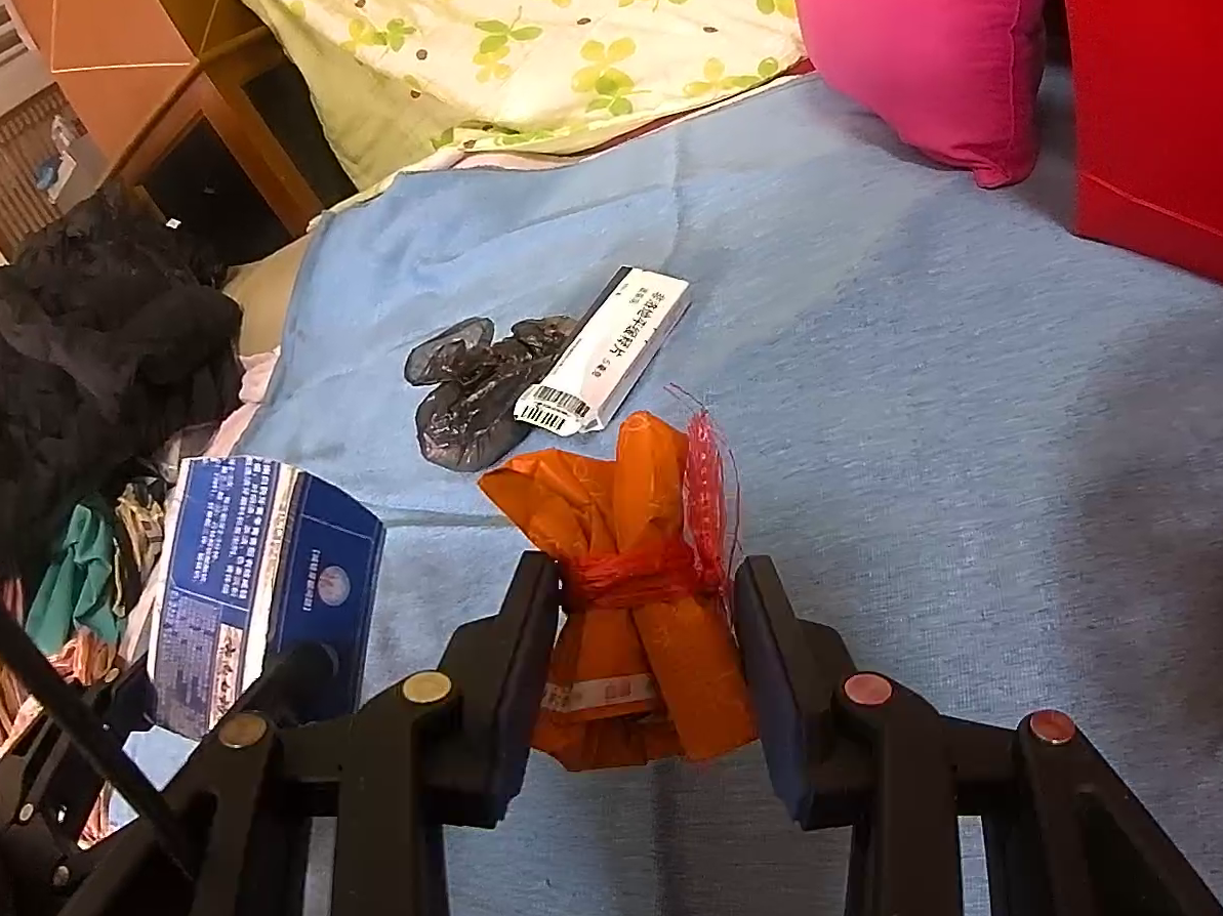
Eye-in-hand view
- Not the length, the width: how wide is the white barcode label card at (597, 370)? No need to be exact.
- Approx. 4 cm.
- Estimate the real-world distance between the box at (267, 555) and the white barcode label card at (597, 370). No need to be exact.
- Approx. 20 cm.
- How far away does the box at (267, 555) sit from the point where this was shot? No need to be exact.
- Approx. 15 cm.
